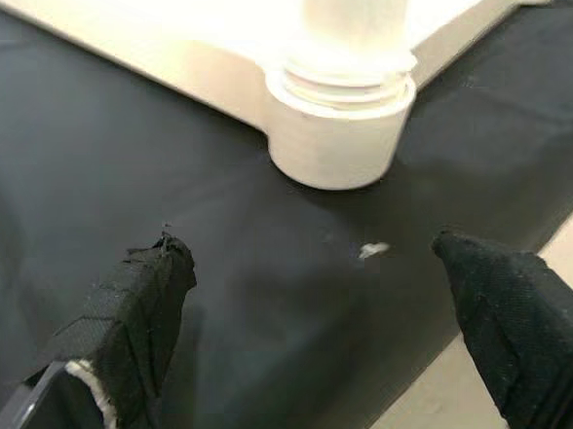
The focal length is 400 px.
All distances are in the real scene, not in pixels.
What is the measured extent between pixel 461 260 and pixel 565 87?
19.7 cm

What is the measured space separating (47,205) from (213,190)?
6.7cm

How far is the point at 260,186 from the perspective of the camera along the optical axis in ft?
0.547

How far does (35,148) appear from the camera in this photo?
7.35 inches

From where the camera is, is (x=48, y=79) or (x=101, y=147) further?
(x=48, y=79)

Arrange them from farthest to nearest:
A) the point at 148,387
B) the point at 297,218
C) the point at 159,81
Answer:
1. the point at 159,81
2. the point at 297,218
3. the point at 148,387

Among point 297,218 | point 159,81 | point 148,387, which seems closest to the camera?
point 148,387

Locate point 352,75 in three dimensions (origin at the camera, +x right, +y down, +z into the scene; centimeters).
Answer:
(2.2, -4.6, 13.0)

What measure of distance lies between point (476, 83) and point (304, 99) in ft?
0.464

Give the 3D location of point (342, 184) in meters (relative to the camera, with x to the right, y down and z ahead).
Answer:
(0.023, -0.013, 0.162)

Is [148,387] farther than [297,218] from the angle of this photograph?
No

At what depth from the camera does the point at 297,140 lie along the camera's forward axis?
151 mm

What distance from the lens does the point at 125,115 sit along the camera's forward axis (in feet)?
0.670

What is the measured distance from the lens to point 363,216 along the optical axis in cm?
15.6

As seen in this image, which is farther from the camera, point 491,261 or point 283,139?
point 283,139

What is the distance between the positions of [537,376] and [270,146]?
0.130 m

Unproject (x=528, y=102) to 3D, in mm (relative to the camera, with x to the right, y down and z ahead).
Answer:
(133, -62, 214)

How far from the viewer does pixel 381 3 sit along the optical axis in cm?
11.9

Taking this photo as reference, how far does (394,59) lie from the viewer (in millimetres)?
133

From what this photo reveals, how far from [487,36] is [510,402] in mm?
275

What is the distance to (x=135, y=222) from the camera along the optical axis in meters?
0.154

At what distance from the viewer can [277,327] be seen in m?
0.126

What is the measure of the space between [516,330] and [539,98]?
0.642ft
